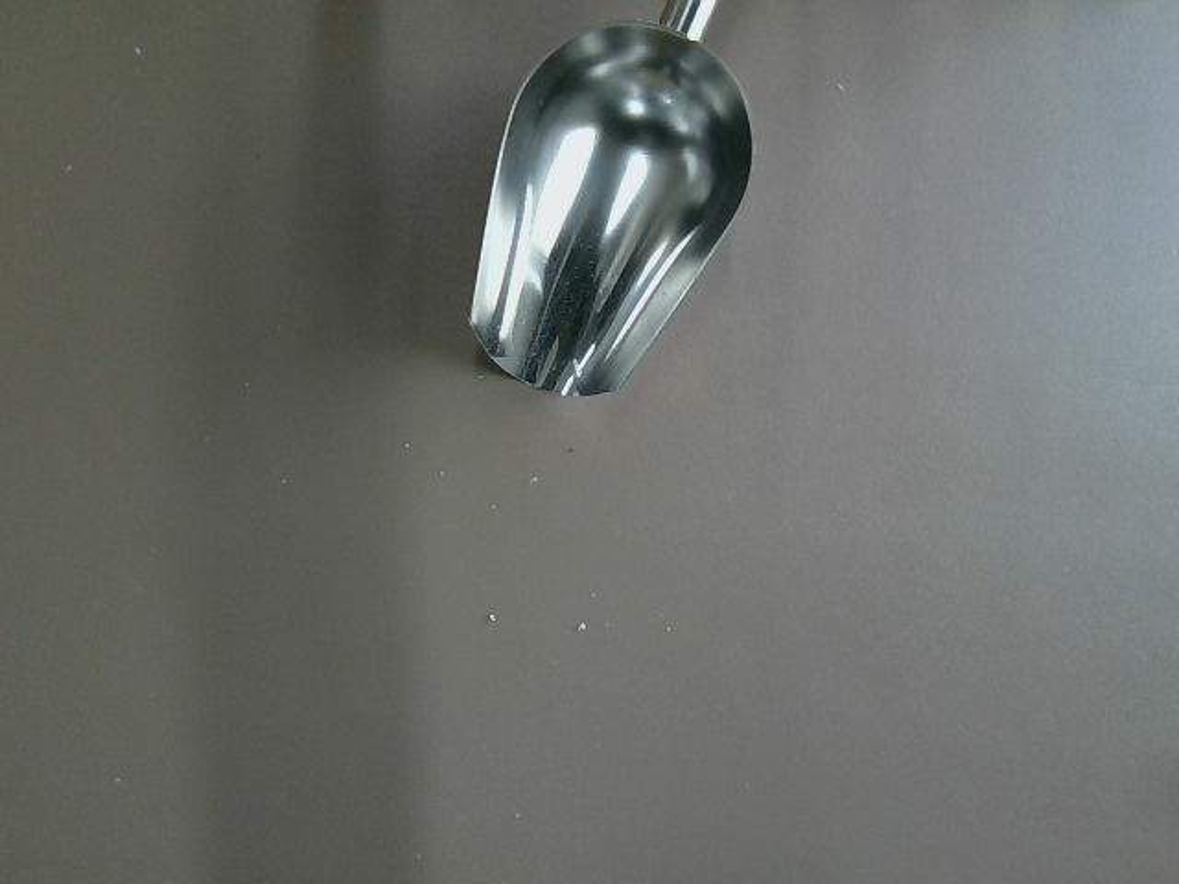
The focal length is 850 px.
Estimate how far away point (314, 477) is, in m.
0.364
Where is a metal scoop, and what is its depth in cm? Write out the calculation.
Location: (614, 221)
Edges: (497, 167), (732, 219)
Size in the image = √((732 − 497)² + (219 − 167)²) = 241 px
Real size ≈ 9.6 cm
Depth = focal length × real size / size in the image = 850 × 9.6 / 241 = 33.9 cm
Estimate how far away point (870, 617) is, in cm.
38.2
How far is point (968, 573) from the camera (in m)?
0.385
